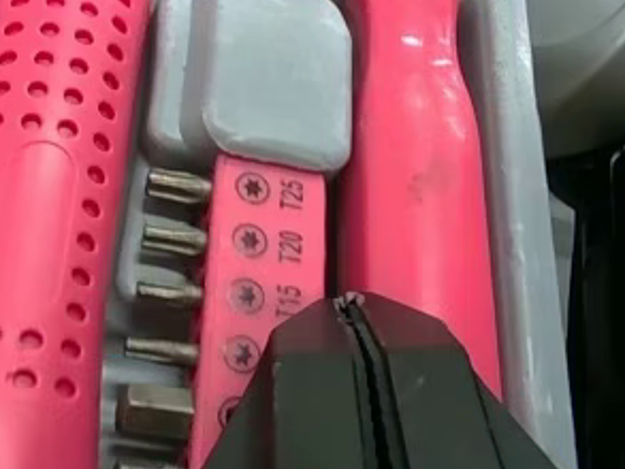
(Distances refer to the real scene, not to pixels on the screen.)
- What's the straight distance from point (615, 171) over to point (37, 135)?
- 21.4 centimetres
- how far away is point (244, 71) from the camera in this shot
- 11.3 centimetres
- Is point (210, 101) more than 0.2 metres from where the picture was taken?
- no
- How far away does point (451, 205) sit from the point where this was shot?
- 11.5 centimetres
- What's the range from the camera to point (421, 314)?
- 8.8 centimetres
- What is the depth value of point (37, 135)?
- 10.2 centimetres
